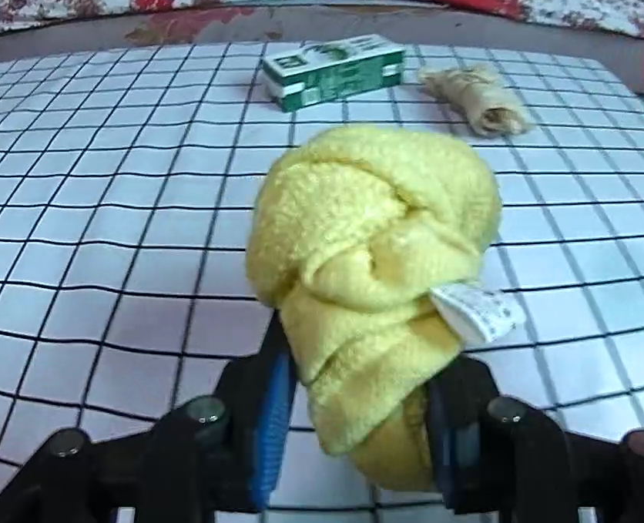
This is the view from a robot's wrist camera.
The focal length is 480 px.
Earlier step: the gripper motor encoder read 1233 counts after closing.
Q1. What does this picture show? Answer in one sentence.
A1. A gripper with black jaws holds a knotted yellow cloth over a white surface with a black grid, with a green and white box and a rolled beige item behind it.

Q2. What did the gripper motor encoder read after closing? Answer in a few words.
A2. 1233 counts

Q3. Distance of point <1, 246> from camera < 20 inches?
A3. Yes

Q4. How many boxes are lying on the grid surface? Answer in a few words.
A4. One box

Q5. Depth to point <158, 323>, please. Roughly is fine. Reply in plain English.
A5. The camera is 10 inches from point <158, 323>.

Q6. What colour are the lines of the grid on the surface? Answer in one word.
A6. Black

